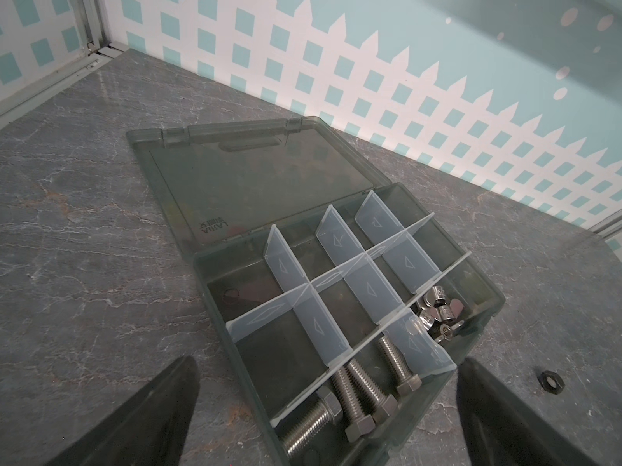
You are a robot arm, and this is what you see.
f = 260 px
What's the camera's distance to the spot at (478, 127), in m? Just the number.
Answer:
0.516
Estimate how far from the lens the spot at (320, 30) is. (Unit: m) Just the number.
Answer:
0.430
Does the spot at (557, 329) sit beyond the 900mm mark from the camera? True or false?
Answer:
false
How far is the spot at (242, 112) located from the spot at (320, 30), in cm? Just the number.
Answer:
18.6
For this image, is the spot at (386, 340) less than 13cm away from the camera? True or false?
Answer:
false
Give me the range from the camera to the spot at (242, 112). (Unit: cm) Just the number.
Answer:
43.8
